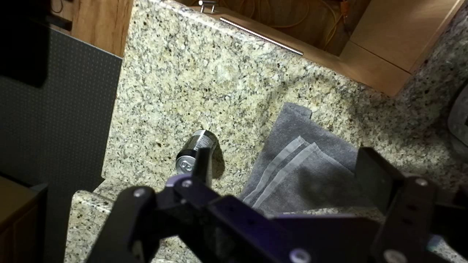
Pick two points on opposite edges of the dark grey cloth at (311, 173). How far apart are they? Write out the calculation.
Real size ≈ 27.8 cm
Opposite edges: (262, 149), (369, 201)
Size in the image = √((369 − 262)² + (201 − 149)²) = 119 px
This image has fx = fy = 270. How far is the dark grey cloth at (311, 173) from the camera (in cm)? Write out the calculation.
Distance = focal length × real size ÷ size in the image = 270 × 27.8 ÷ 119 = 63.1 cm
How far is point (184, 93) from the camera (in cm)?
59.6
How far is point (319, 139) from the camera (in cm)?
57.3
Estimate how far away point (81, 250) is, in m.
0.706
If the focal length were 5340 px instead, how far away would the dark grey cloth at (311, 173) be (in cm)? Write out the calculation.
Distance = focal length × real size ÷ size in the image = 5340 × 27.8 ÷ 119 = 1247.5 cm
